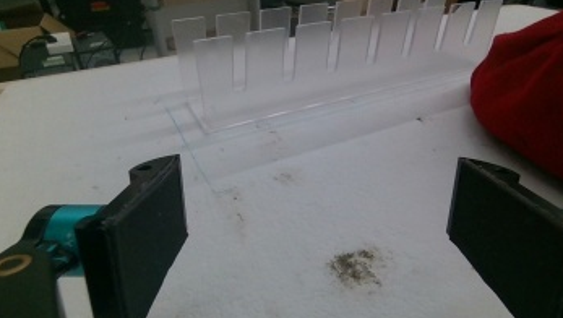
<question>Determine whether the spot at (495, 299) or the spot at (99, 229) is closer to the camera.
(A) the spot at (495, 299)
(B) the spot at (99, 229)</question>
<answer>(B) the spot at (99, 229)</answer>
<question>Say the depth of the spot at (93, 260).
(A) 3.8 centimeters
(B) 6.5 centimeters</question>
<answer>(B) 6.5 centimeters</answer>
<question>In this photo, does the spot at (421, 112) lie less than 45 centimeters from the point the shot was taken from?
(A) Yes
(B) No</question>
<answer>(A) Yes</answer>
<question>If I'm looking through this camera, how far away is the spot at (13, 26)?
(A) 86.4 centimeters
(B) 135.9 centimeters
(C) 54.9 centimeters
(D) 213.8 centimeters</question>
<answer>(D) 213.8 centimeters</answer>
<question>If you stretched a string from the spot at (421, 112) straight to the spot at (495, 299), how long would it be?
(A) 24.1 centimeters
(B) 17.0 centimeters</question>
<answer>(B) 17.0 centimeters</answer>
